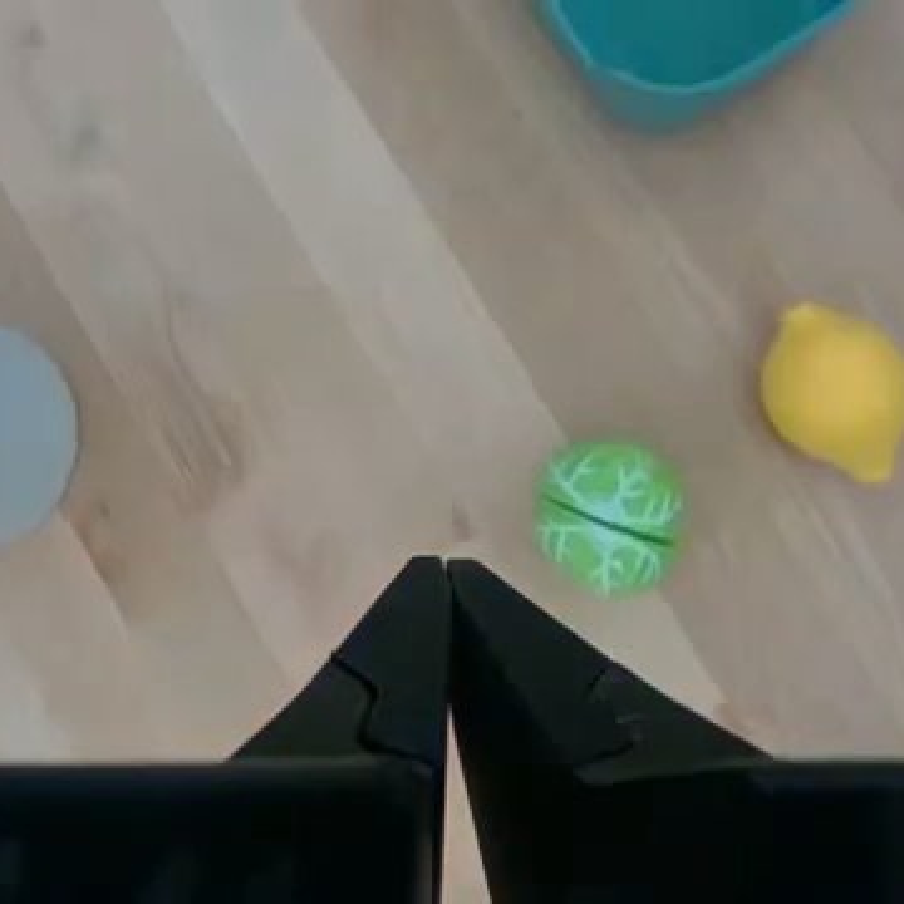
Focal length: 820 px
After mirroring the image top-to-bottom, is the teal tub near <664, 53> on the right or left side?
right

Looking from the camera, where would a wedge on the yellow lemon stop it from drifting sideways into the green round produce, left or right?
left

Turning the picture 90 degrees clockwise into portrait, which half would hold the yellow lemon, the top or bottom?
bottom

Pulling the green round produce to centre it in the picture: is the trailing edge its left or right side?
right

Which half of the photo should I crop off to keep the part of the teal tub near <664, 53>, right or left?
left

